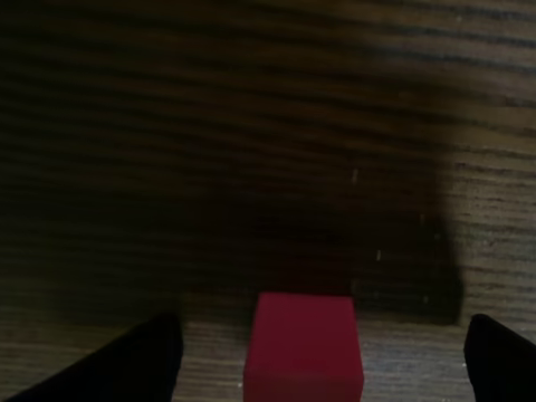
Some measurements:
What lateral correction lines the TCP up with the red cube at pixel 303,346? left 0.004 m
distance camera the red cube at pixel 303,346 about 0.082 m
